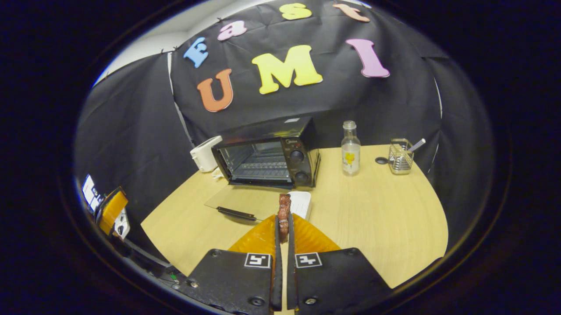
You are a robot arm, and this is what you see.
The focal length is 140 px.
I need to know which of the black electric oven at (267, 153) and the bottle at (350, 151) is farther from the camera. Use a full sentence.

Of the two, the black electric oven at (267, 153) and the bottle at (350, 151), the farther is the black electric oven.

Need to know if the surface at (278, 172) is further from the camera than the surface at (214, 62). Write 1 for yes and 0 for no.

0

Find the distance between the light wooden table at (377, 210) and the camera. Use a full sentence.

The light wooden table at (377, 210) appears at a camera distance of 28.8 centimeters.

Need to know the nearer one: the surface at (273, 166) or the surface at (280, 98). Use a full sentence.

In the comparison between the surface at (273, 166) and the surface at (280, 98), the closer to the camera is the surface at (273, 166).

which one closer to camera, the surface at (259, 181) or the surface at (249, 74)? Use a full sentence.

Of the two, the surface at (259, 181) and the surface at (249, 74), the one nearest the camera is the surface at (259, 181).

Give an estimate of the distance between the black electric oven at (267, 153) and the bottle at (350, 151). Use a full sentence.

As the crow flies, the black electric oven at (267, 153) to the bottle at (350, 151) is 39.5 centimeters.

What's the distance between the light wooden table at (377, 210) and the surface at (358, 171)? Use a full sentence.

Measured point to point, the light wooden table at (377, 210) and the surface at (358, 171) are 18.7 centimeters apart.

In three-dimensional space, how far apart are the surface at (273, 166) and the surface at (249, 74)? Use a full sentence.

The distance from the surface at (273, 166) to the surface at (249, 74) is 63.2 centimeters.

